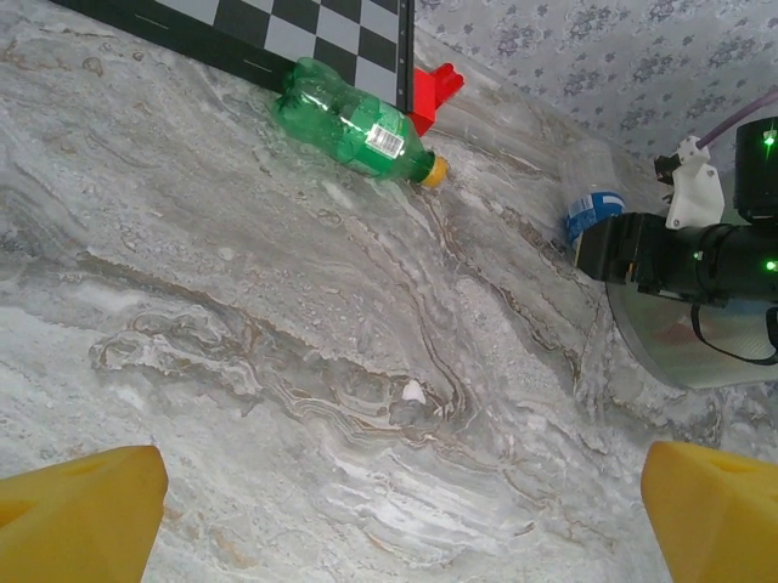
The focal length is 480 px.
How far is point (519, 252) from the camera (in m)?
0.507
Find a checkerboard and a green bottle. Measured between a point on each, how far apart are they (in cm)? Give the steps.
Checkerboard: at (252, 39), depth ≈ 37.3 cm
Green bottle: at (320, 109), depth ≈ 36.6 cm
Difference across the image ≈ 8.1 cm
Depth difference = 37.3 - 36.6 = 0.7 cm
Straight-line distance = √(difference across the image² + depth difference²) = √(8.1² + 0.7²) = 8.1 cm
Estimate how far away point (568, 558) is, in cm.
40.4
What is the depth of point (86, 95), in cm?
33.4
